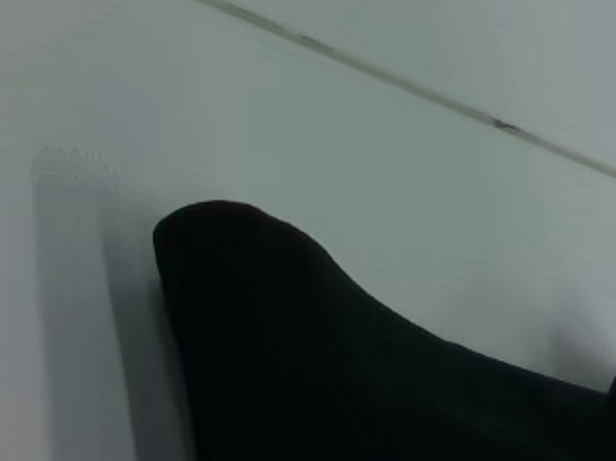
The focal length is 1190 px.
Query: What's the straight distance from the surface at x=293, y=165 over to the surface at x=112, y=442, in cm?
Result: Approx. 11.7 cm.
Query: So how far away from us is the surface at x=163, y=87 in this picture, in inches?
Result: Approx. 12.1 in.
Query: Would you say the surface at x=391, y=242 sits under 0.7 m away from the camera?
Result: Yep.
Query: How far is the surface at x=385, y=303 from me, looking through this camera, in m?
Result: Approx. 0.336 m.
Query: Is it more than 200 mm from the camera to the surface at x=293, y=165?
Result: Yep.
